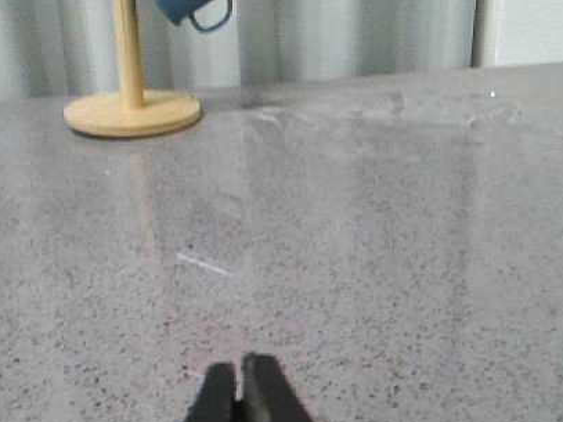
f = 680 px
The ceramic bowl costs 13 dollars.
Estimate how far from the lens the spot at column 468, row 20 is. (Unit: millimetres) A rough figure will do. roughly 799 millimetres
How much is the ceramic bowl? 13 dollars
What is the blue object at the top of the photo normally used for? Drinking hot drinks
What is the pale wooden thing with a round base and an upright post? It is a mug tree.
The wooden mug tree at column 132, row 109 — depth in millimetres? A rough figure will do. roughly 628 millimetres
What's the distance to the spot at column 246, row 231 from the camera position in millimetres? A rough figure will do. roughly 401 millimetres
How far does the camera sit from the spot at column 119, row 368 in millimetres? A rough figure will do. roughly 277 millimetres
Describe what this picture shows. A speckled grey countertop with a wooden stand holding a blue mug near the back, and dark gripper tips at the bottom edge.
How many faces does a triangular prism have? A triangular prism has five faces.
